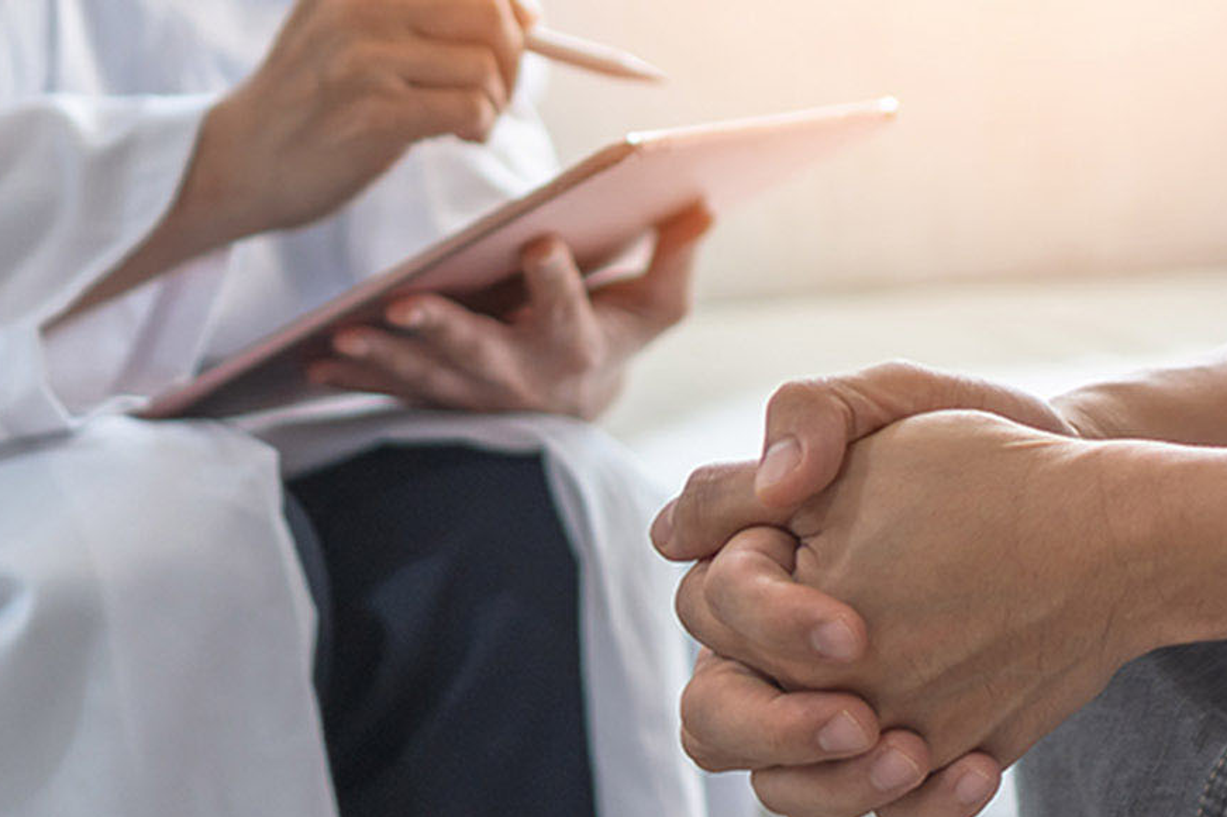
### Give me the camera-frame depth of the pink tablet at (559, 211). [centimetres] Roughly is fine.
Depth: 69 cm.

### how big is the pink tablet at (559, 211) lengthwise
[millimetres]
I'd say 235 mm.

